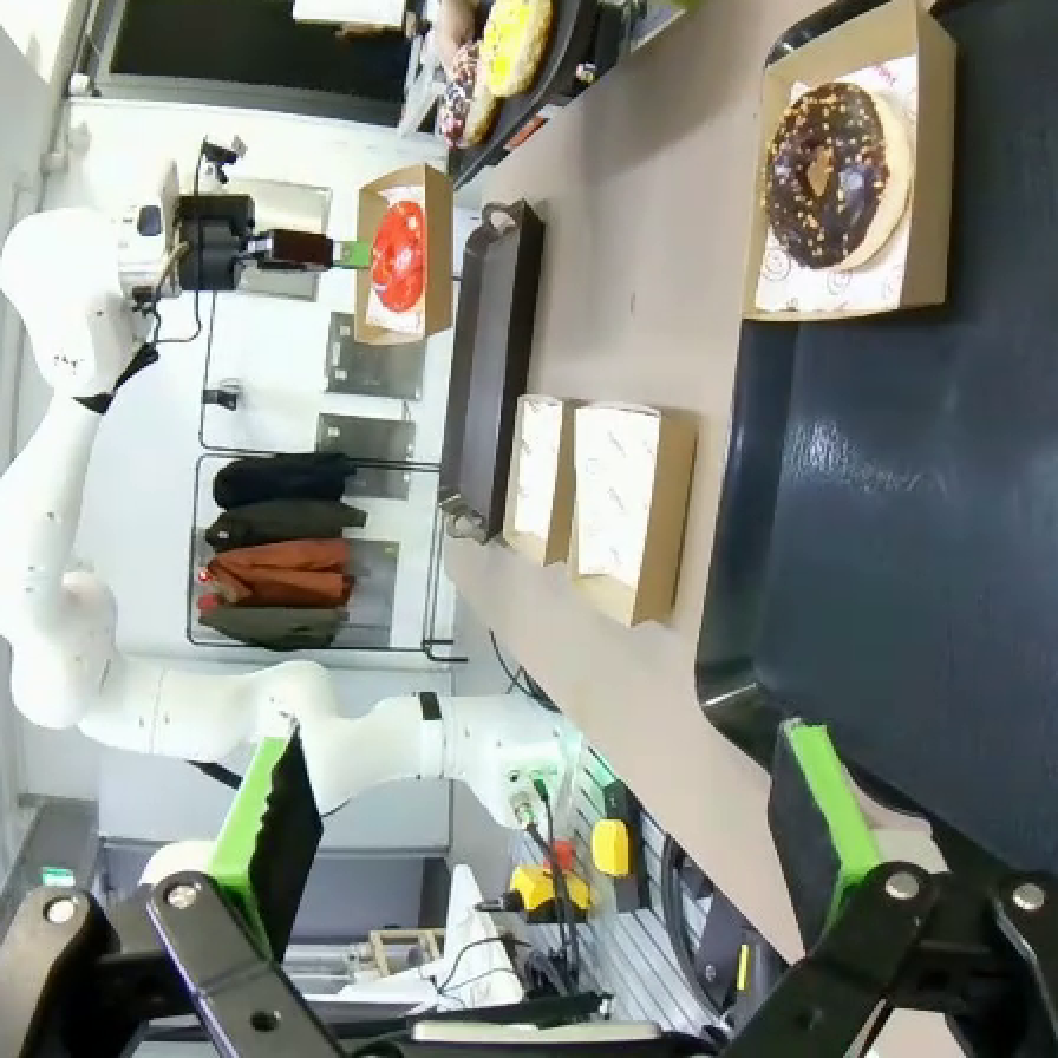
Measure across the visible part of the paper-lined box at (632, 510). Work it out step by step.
Real span: about 15.5 cm
Opposite edges: (628, 624), (636, 407)
Span in the image = sqrt((636 - 628)^2 + (624 - 407)^2) = 217 px
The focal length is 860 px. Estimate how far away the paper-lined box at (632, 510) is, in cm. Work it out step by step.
Depth = focal length * real span / span in the image = 860 * 15.5 / 217 = 61.4 cm
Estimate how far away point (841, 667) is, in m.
0.384
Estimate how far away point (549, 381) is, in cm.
85.0
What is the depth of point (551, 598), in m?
0.795
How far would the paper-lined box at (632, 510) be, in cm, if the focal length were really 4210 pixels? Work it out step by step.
Depth = focal length * real span / span in the image = 4210 * 15.5 / 217 = 300.7 cm
